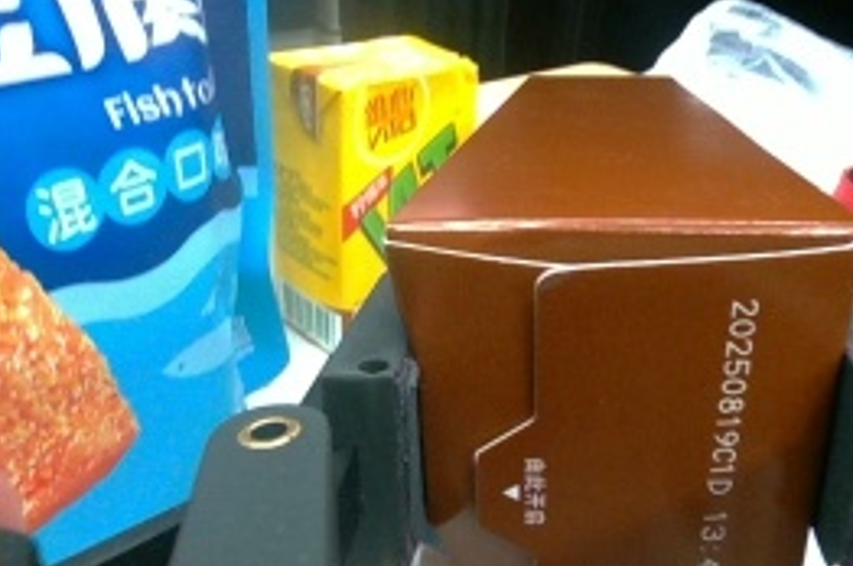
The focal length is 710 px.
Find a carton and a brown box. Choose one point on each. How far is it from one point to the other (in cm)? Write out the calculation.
Carton: pixel (372, 102), depth: about 22.8 cm
Brown box: pixel (626, 265), depth: about 7.0 cm
Offset across the image: about 8.2 cm
Depth offset = 22.8 - 7.0 = 15.8 cm
Total distance = sqrt(offset across the image^2 + depth offset^2) = sqrt(8.2^2 + 15.8^2) = 17.8 cm
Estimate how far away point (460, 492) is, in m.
0.082
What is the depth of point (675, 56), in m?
0.331
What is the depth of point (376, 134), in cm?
23.5
